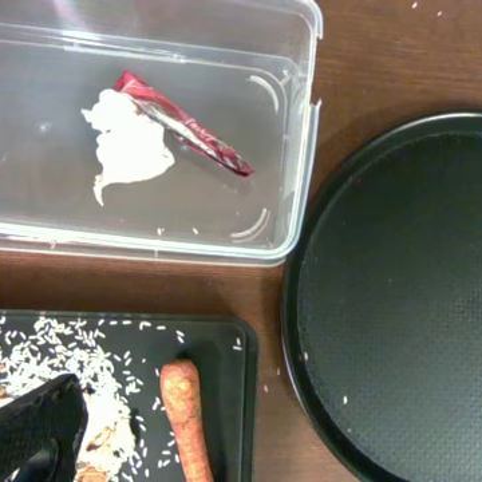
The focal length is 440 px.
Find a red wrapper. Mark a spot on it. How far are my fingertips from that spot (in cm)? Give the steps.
Where the fingertips would meet: pixel (295, 395), depth ≈ 9.5 cm
Red wrapper: pixel (159, 109), depth ≈ 35.0 cm
Ahead = object depth - fingertip depth = 35.0 - 9.5 = 25.5 cm
Right of the fingertips ≈ -11.2 cm
Down from the fingertips ≈ -14.1 cm
Total distance = √(ahead² + right² + down²) = √(25.5² + (-11.2)² + (-14.1)²) = 31.2 cm
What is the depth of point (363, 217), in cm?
39.6
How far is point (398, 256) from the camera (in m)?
0.396
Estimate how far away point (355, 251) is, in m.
0.392
